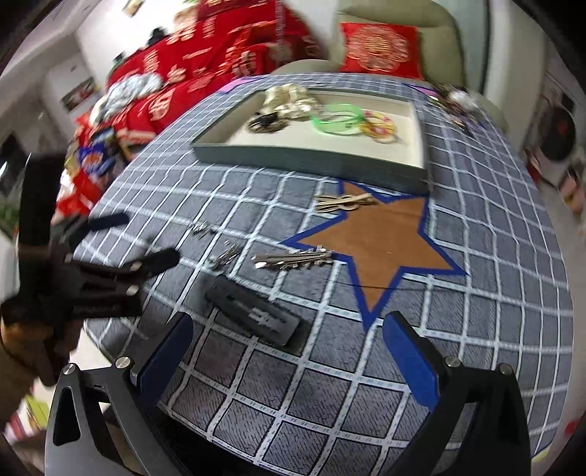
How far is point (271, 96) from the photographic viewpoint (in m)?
0.301

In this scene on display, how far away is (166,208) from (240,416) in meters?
0.248

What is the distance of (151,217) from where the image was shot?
0.836ft

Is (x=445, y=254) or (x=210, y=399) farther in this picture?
(x=445, y=254)

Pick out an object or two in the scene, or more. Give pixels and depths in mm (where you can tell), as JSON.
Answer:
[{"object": "grey tray", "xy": [307, 161], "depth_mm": 227}, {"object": "green bangle", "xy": [337, 119]}, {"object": "black hair clip", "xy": [253, 314], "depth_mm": 163}, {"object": "beige clip", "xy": [344, 201], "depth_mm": 208}, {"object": "silver clip", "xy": [293, 258], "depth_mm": 183}]

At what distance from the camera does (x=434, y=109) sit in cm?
31.6

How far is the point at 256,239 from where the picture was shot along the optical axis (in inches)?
8.08

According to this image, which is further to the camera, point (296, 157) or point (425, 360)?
point (296, 157)

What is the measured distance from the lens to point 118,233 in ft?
0.832

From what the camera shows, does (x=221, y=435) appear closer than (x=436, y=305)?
Yes

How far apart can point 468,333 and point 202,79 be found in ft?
5.345

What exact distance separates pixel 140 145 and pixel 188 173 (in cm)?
195.3

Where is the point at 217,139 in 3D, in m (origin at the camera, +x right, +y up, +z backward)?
(-0.109, 0.174, -0.311)

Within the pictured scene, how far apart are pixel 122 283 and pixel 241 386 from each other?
0.365 feet

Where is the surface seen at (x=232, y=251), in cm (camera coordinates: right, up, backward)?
(-5.0, -0.1, -20.2)

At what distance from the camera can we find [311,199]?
0.221m

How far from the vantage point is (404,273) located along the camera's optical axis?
16.4cm

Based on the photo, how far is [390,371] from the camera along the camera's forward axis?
12.8 cm
